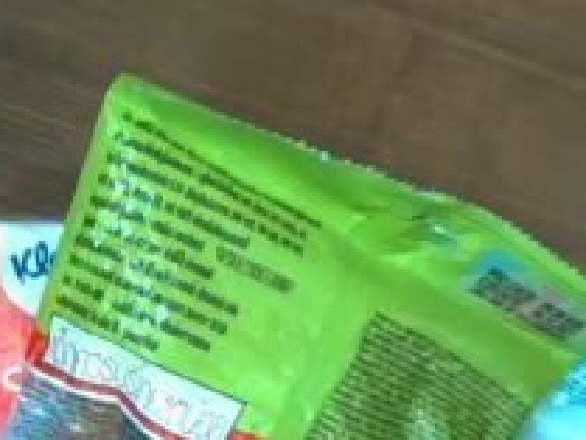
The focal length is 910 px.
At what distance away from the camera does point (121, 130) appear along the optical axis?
21.0cm

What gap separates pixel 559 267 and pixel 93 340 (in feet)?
0.388

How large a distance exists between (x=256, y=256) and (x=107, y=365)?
0.042 meters

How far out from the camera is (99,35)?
0.878 ft

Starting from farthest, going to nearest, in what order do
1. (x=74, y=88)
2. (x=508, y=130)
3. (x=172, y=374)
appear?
1. (x=508, y=130)
2. (x=74, y=88)
3. (x=172, y=374)

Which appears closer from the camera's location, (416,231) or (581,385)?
(416,231)

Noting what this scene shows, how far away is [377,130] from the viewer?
0.927ft

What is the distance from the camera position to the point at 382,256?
22.5 cm

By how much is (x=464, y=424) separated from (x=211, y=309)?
0.252ft

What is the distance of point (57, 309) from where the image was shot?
211 millimetres

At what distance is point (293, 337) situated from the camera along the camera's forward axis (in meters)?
0.215

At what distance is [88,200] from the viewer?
210 mm

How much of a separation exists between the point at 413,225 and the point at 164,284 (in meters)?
0.064

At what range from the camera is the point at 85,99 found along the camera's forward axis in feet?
0.870

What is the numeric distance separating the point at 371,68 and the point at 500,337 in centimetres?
9.4

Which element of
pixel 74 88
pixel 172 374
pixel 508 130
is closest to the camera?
pixel 172 374

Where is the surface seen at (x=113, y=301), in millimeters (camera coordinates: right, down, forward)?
(-41, 19, 209)

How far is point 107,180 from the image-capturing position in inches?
8.25

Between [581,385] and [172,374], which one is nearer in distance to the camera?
[172,374]

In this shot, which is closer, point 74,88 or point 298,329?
point 298,329

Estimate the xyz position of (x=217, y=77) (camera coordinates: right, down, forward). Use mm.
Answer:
(-22, -42, 273)

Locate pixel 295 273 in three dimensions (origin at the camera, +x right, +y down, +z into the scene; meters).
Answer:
(0.001, 0.013, 0.216)
